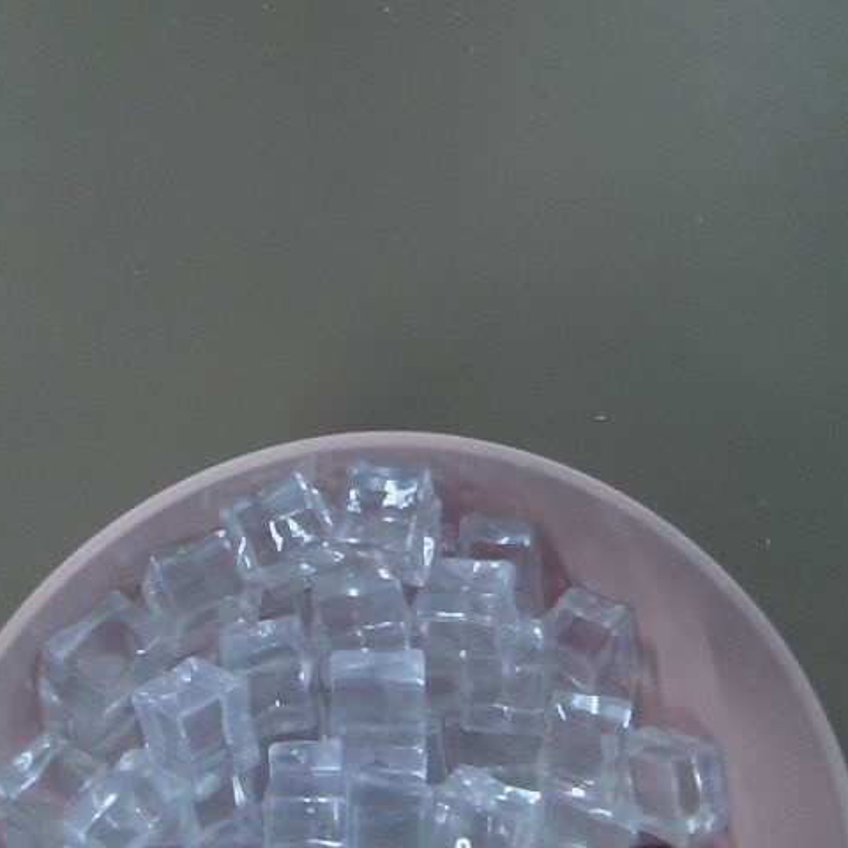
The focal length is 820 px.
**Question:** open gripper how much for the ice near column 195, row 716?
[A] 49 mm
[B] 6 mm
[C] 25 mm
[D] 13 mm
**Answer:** C

